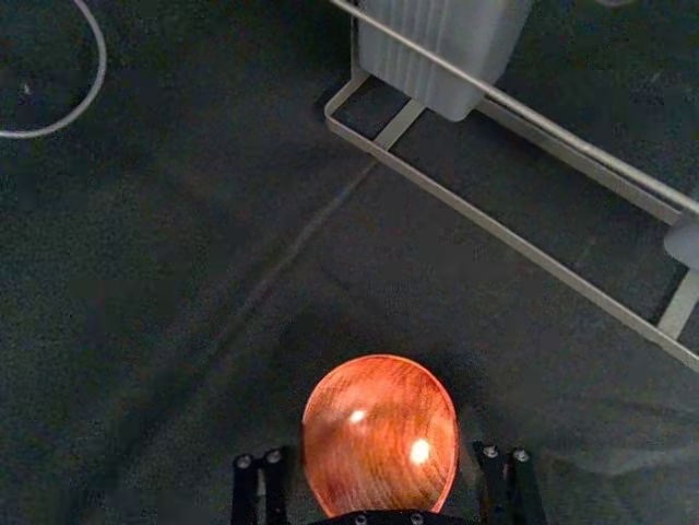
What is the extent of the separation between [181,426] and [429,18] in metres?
0.197

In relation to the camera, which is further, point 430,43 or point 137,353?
point 137,353

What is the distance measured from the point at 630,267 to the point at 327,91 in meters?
0.187

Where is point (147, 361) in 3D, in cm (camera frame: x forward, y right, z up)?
(20.2, -9.5, -4.6)

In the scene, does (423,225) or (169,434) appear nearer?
(169,434)

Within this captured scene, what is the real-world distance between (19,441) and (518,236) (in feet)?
0.820

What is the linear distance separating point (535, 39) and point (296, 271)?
0.678 ft

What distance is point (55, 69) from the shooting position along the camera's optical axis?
25.7 centimetres

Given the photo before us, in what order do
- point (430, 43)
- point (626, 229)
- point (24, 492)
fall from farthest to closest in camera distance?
point (626, 229) → point (24, 492) → point (430, 43)

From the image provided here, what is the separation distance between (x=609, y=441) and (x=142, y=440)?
0.680 ft

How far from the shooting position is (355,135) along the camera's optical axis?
230 mm

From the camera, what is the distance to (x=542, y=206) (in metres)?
0.225

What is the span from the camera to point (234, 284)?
213 millimetres

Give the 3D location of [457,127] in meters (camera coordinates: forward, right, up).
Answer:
(0.241, 0.061, 0.076)

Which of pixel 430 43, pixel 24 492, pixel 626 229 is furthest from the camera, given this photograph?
pixel 626 229

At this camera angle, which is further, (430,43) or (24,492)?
(24,492)

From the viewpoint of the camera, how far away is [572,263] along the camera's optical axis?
21.5cm

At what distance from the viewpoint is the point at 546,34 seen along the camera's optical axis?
265 mm

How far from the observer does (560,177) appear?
0.230m

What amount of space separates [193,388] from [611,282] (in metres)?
0.207

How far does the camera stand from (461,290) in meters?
0.210

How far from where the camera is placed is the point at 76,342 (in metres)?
0.205

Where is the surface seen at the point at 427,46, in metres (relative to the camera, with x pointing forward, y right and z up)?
(0.165, 0.031, 0.084)
